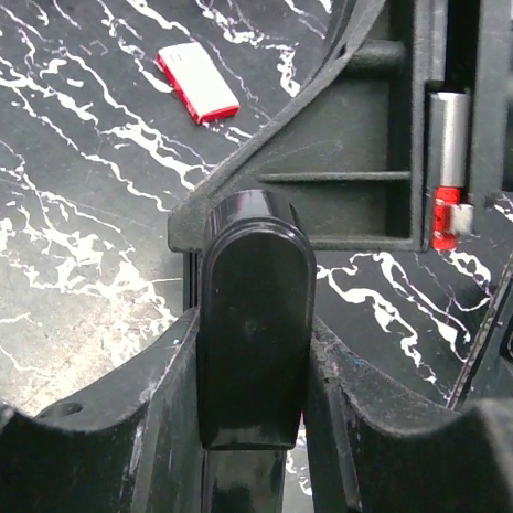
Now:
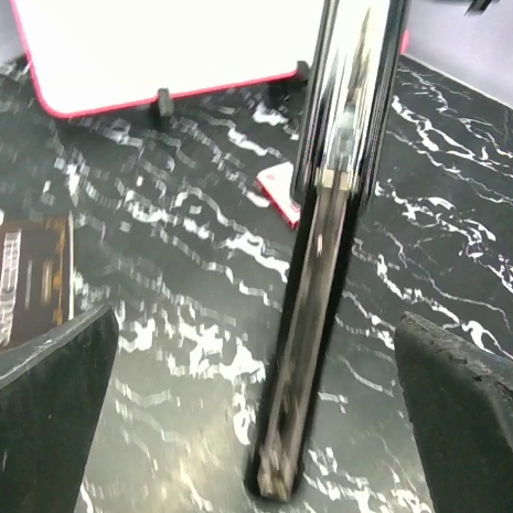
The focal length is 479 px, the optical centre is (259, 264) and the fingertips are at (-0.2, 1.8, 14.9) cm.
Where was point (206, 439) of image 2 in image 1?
[75, 374]
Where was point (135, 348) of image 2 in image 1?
out of view
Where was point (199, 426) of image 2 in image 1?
[66, 355]
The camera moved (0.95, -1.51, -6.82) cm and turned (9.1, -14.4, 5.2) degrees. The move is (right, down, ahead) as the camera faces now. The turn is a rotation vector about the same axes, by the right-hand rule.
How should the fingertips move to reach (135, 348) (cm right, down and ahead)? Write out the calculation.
Same point in image 1: out of view, so can't triangulate
Depth ≈ 38.6 cm
Right of the camera = (x - centre x) × depth / focal length = (135 - 259) × 38.6 / 479 = -10.0 cm
Down from the camera = (y - centre y) × depth / focal length = (348 - 264) × 38.6 / 479 = 6.8 cm
From the fingertips = (right, down, depth) - fingertips = (-10.0, 6.8, 38.6) - (-0.2, 1.8, 14.9) = (-9.8, 5.0, 23.7) cm
Between the fingers? no
